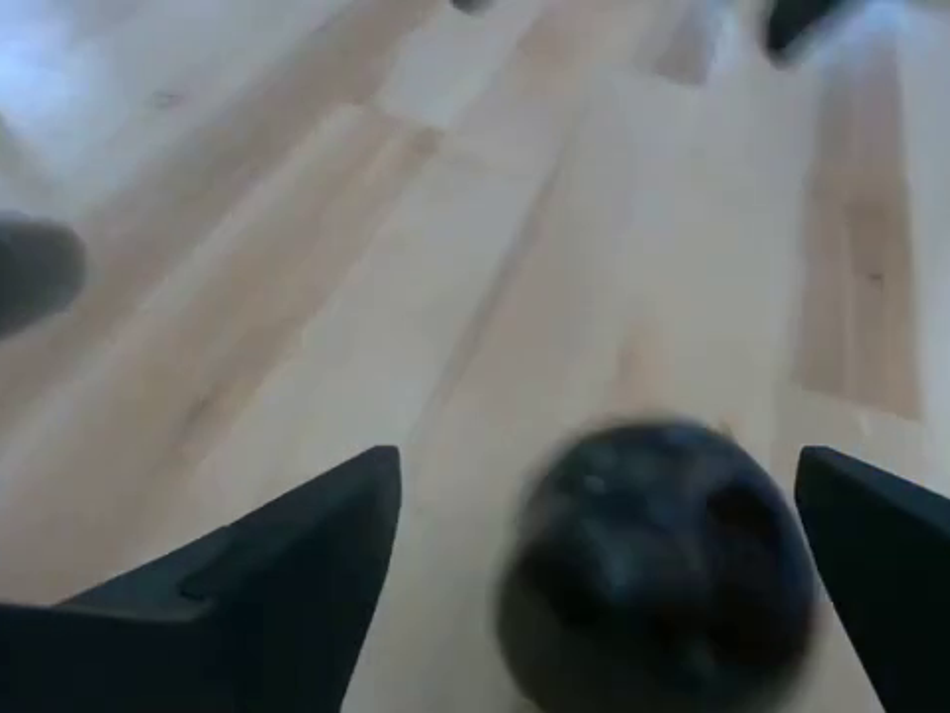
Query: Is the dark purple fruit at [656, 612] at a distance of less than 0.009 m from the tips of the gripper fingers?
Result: No
